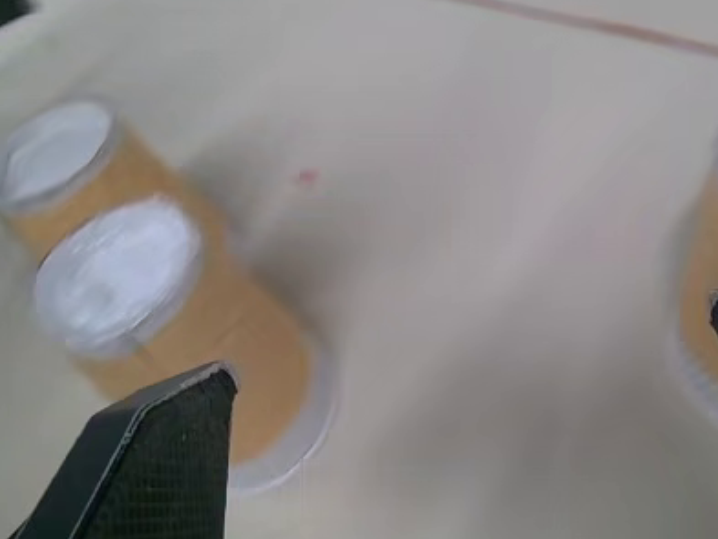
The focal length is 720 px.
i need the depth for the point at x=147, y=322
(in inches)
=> Its depth is about 7.4 inches.
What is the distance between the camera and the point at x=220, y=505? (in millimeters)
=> It's 93 millimeters away.
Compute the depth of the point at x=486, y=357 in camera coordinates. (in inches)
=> That's 9.3 inches.
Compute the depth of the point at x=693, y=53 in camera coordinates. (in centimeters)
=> 30.3 centimeters, roughly.
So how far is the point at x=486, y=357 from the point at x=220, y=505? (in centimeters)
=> Looks like 15.5 centimeters.
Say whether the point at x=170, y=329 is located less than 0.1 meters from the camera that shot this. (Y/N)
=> N.
